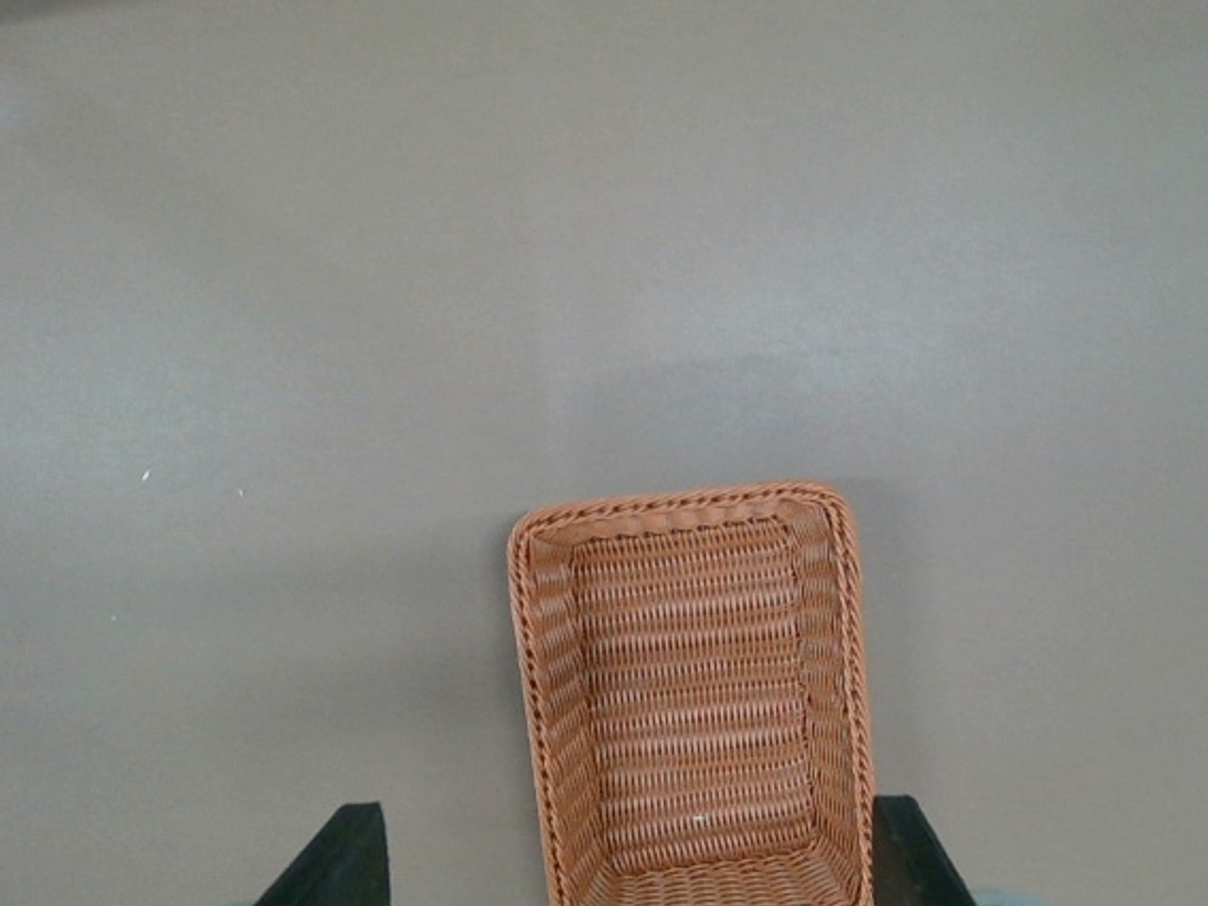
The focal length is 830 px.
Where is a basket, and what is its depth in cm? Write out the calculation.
Location: (688, 622)
Edges: (529, 736), (864, 702)
Size in the image = √((864 − 529)² + (736 − 702)²) = 337 px
Real size ≈ 23.9 cm
Distance from the camera = focal length × real size ÷ size in the image = 830 × 23.9 ÷ 337 = 58.9 cm
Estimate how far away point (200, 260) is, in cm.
60.7
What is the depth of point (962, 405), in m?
0.617
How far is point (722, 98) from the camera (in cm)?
59.3
